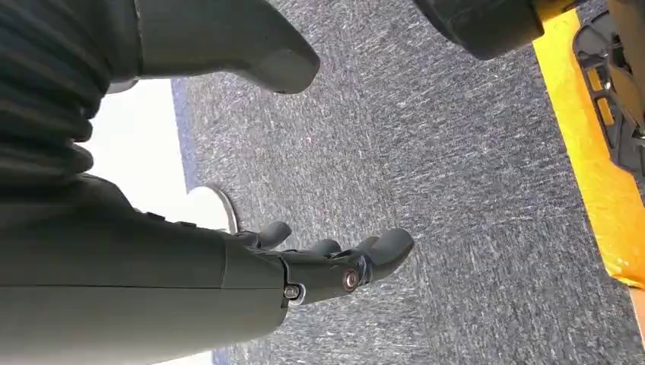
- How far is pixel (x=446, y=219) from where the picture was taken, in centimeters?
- 64 centimeters.
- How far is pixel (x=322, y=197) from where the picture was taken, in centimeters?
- 85 centimeters.
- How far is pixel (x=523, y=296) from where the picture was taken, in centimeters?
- 56 centimeters.
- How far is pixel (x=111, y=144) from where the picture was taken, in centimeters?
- 117 centimeters.
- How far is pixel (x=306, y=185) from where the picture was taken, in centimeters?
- 88 centimeters.
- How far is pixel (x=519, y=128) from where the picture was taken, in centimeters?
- 55 centimeters.
